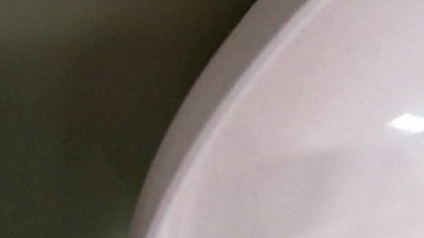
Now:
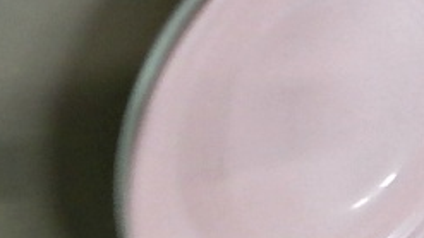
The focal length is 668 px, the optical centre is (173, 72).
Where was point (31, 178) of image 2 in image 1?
[115, 141]
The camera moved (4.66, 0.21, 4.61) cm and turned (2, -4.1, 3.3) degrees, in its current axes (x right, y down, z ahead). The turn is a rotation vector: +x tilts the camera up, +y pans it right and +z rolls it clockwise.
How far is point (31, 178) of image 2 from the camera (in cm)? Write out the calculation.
Match in image 1: (115, 141)
Lens distortion: small
Corrected for the turn = (115, 141) rotated by (-2, 4.1, -3.3) degrees = (168, 166)
Shift in x = 168 - 31 = 137 px
Pixels from centre = 168 - 173 = -5 px
Depth = (focal length * move right - pixels from centre * move ahead) / shift = (668 * 4.66 - (-5) * 4.61) / 137 = (3112.88 - (-23.05)) / 137 = 3135.93 / 137 = 22.9 cm
